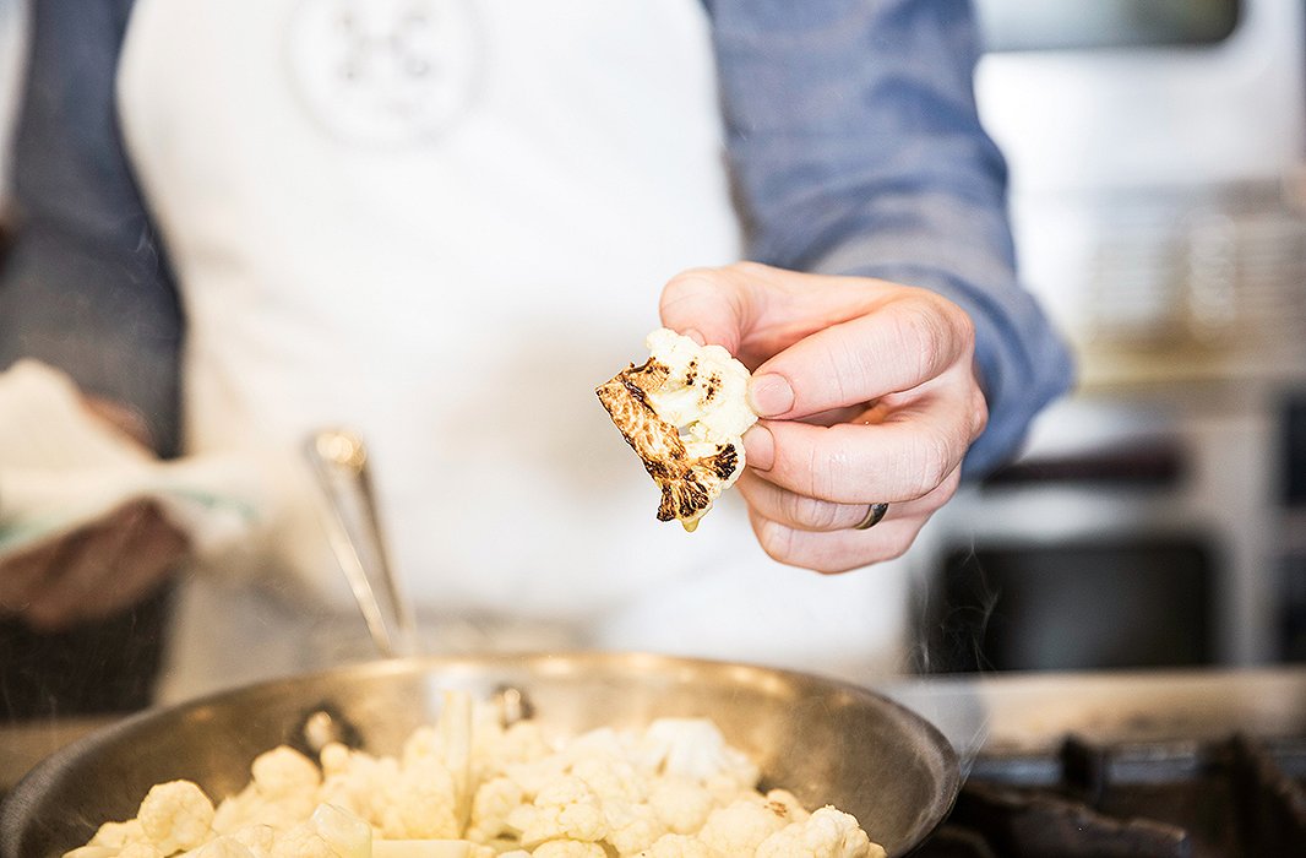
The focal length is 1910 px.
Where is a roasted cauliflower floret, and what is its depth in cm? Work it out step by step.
Location: (685, 419)
Edge pixels: (664, 327), (695, 526)
Size in the image = sqrt((695 - 664)**2 + (526 - 327)**2) = 201 px
Actual size ~ 5.2 cm
Distance from the camera = focal length * actual size / size in the image = 1910 * 5.2 / 201 = 49.4 cm
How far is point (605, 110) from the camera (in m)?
0.72
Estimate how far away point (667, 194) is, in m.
0.73
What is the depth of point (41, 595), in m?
0.74
